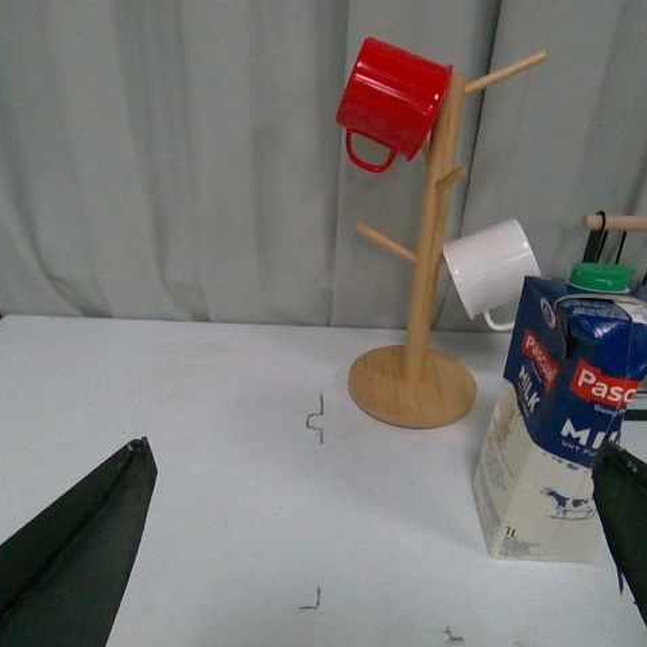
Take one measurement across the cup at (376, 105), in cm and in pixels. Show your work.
Real size ≈ 6.6 cm
Edges: (344, 94), (431, 126)
Size in pixels = √((431 − 344)² + (126 − 94)²) = 93 px
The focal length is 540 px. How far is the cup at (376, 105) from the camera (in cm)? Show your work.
Depth = focal length × real size ÷ size in pixels = 540 × 6.6 ÷ 93 = 38.3 cm
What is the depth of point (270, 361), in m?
0.58
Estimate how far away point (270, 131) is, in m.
0.50
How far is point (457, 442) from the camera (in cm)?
47.3
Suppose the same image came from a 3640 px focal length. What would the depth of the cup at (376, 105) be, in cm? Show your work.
Depth = focal length × real size ÷ size in pixels = 3640 × 6.6 ÷ 93 = 258.3 cm
